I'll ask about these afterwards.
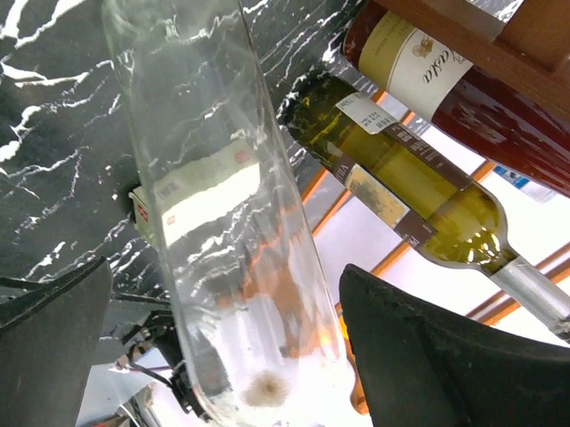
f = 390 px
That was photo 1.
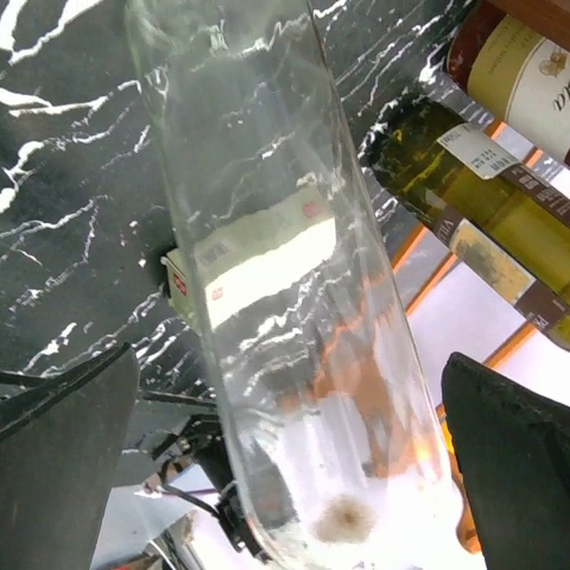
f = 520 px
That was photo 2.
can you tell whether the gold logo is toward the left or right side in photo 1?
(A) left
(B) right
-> (B) right
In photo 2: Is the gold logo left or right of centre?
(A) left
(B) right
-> (B) right
